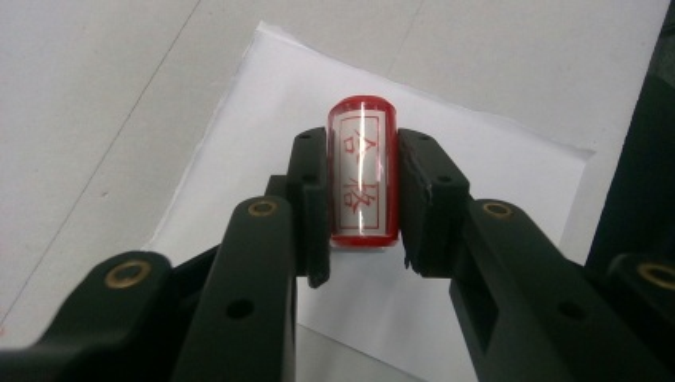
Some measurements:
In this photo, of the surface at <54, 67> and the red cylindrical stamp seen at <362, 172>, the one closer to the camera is the red cylindrical stamp seen at <362, 172>.
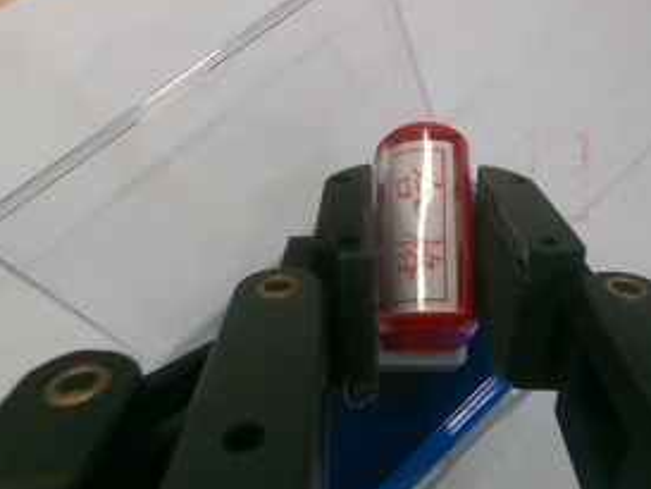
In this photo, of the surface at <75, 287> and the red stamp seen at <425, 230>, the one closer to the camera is the red stamp seen at <425, 230>.
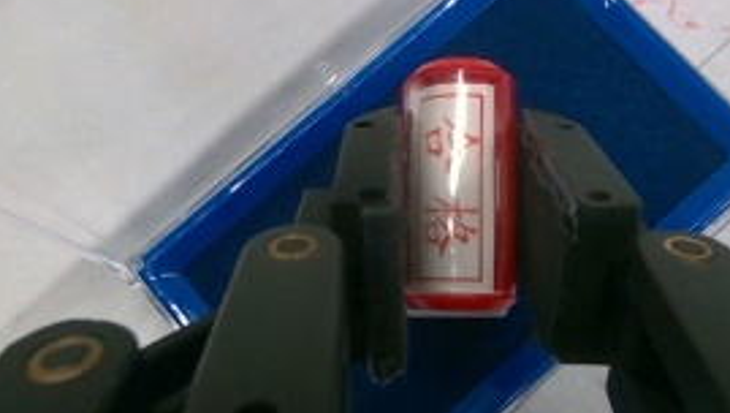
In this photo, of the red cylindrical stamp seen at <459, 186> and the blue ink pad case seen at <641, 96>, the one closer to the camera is the red cylindrical stamp.
